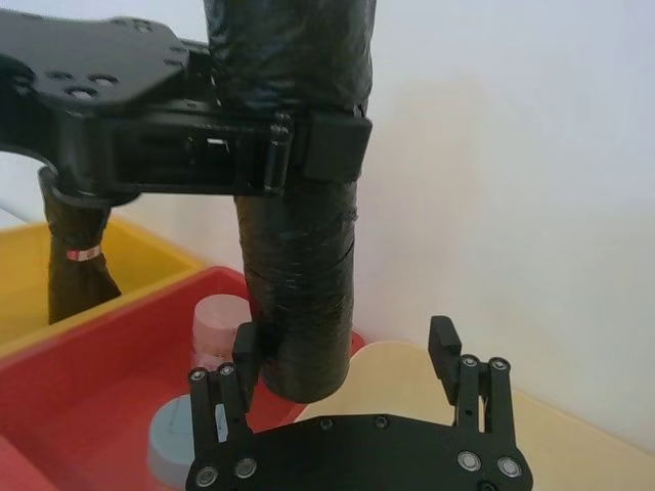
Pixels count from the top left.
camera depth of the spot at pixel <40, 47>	0.114 metres.
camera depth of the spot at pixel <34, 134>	0.110 metres.
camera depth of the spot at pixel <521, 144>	0.269 metres.
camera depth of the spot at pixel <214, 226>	0.427 metres.
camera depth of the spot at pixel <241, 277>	0.413 metres.
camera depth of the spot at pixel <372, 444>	0.092 metres.
